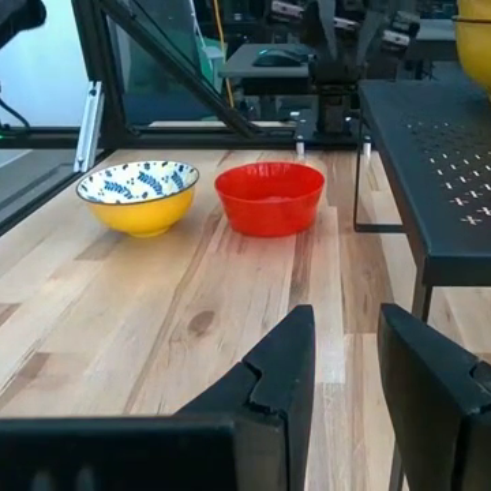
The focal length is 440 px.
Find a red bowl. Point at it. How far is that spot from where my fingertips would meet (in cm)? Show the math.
Where the fingertips would meet: pixel (348, 322), depth ≈ 10.9 cm
Red bowl: pixel (268, 190), depth ≈ 53.6 cm
Ahead = object depth - fingertip depth = 53.6 - 10.9 = 42.7 cm
Right of the fingertips ≈ -5.6 cm
Down from the fingertips ≈ -8.7 cm
Total distance = √(ahead² + right² + down²) = √(42.7² + (-5.6)² + (-8.7)²) = 43.9 cm
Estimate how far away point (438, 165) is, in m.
0.20
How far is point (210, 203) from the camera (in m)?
0.55
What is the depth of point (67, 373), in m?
0.30
